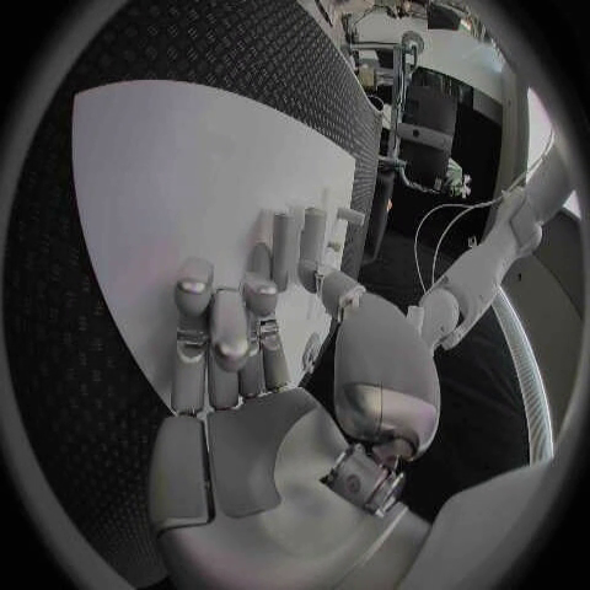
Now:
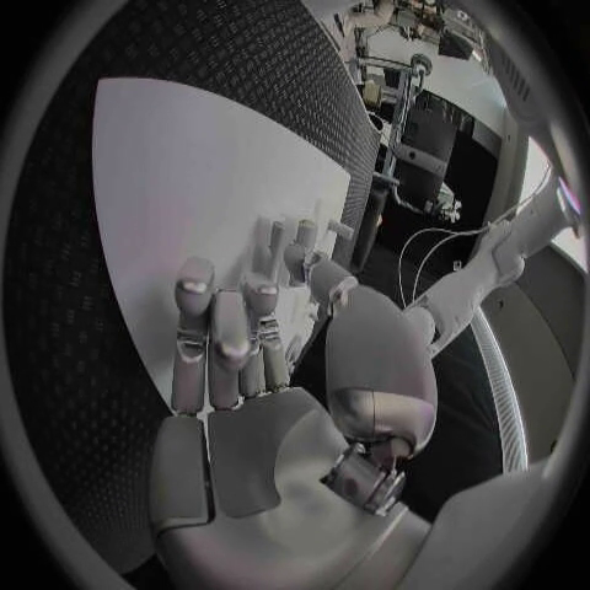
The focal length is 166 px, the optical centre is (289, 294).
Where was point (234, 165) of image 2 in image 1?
[230, 159]
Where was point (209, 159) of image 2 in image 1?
[202, 155]
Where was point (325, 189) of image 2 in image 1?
[331, 177]
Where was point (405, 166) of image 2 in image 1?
[409, 146]
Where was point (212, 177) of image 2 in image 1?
[206, 174]
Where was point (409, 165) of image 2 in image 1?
[414, 144]
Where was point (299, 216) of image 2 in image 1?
[305, 204]
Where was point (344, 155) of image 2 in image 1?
[349, 140]
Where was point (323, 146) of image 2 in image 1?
[327, 132]
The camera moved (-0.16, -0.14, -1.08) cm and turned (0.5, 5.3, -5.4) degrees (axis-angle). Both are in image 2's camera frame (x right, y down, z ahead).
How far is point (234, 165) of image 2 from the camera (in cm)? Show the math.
Match in image 1: (230, 159)
Lens distortion: too large to triangulate
Estimated depth ≈ 9.3 cm
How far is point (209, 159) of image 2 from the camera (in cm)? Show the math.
Match in image 1: (202, 155)
Lens distortion: too large to triangulate
Estimated depth ≈ 7.7 cm
